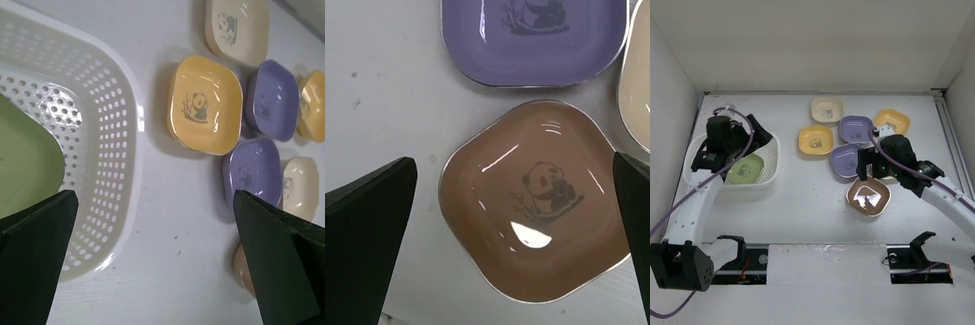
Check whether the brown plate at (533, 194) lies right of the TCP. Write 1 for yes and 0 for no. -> 1
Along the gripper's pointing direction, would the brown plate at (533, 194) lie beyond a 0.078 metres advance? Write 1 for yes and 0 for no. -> 0
